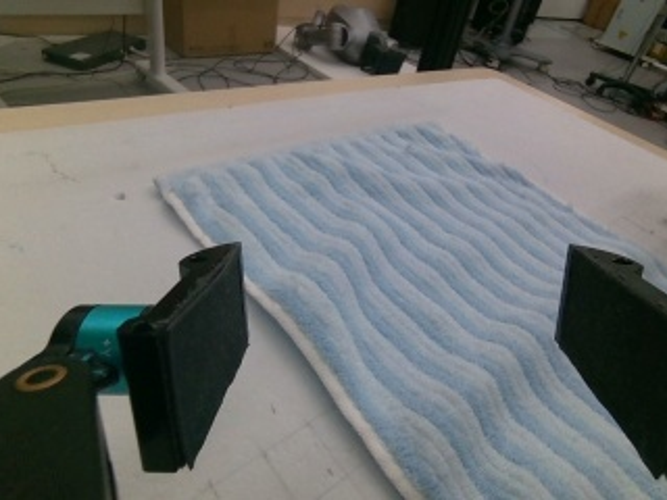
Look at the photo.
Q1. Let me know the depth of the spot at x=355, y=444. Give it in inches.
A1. 6.7 inches.

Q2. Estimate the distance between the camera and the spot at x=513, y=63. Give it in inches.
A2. 121.1 inches.

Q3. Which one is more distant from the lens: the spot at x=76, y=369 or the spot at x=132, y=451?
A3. The spot at x=132, y=451.

